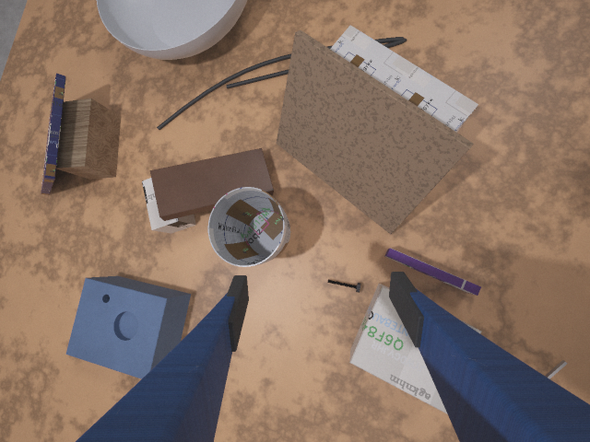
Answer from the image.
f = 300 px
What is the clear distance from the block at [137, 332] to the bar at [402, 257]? Around 216 millimeters
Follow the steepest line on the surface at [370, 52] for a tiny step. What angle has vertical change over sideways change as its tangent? Around 0 deg
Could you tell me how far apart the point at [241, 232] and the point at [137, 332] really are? Around 141 millimeters
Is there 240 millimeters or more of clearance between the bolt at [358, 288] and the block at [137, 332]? Nope
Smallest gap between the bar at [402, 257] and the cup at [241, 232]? Around 93 millimeters
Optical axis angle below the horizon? Around 76 deg
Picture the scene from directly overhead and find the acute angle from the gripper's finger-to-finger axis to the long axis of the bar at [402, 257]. Around 26 deg
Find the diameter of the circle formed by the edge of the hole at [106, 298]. Around 9 millimeters
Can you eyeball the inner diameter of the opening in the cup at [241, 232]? Around 67 millimeters
